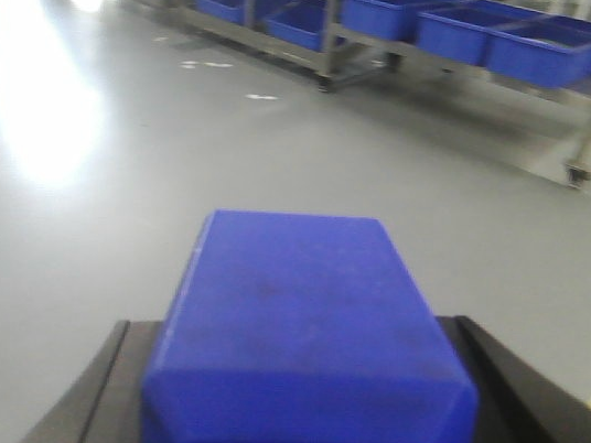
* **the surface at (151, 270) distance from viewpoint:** 1.67 meters
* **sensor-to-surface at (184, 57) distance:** 3.36 meters
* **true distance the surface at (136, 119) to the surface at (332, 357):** 2.64 meters
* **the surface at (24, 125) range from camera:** 2.40 meters
